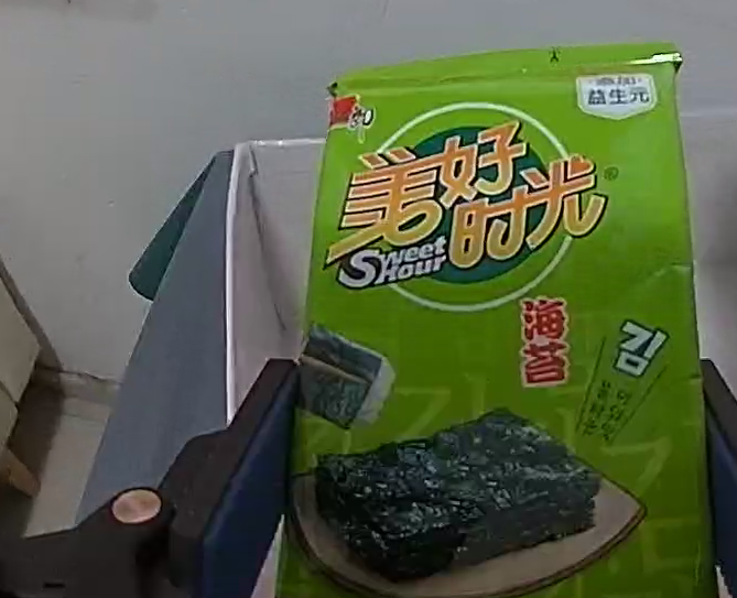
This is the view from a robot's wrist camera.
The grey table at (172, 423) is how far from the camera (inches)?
12.4 in or so.
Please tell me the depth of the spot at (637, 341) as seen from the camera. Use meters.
The camera is 0.104 m from the spot at (637, 341).
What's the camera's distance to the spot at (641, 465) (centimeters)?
Maybe 9.7 cm.
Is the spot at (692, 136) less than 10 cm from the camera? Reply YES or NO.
NO
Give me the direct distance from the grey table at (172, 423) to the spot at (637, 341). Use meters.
About 0.257 m, straight-line.
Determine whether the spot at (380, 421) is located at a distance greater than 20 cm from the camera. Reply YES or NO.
NO
